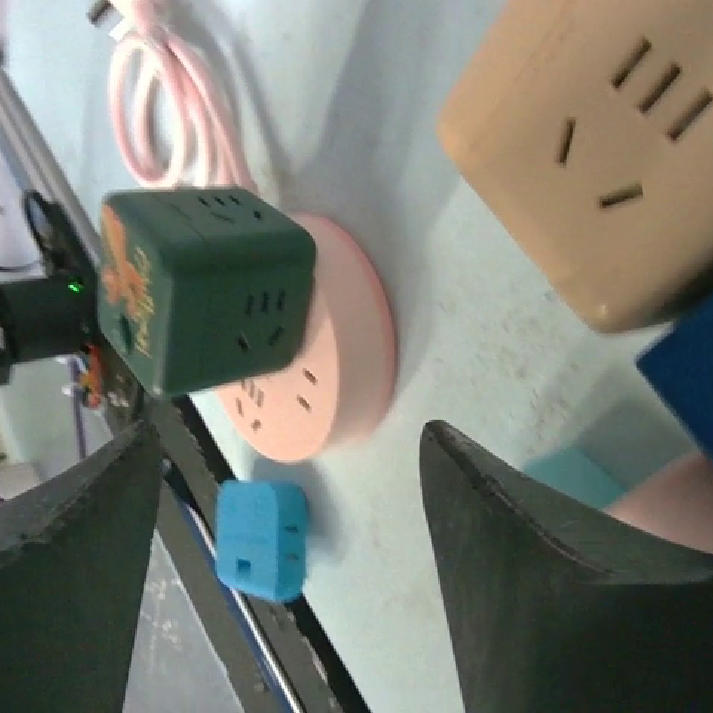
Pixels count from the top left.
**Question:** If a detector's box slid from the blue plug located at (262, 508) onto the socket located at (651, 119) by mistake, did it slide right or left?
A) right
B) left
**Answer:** A)

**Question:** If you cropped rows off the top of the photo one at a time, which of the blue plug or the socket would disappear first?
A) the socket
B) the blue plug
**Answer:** A)

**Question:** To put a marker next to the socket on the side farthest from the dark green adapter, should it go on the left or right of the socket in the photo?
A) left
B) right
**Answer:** B)

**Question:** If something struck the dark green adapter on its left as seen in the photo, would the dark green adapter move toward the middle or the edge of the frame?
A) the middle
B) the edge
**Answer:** A)

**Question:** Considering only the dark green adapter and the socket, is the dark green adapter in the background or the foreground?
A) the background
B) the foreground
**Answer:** A)

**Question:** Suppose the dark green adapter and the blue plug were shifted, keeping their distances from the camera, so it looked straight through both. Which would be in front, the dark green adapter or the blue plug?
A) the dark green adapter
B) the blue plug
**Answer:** A)

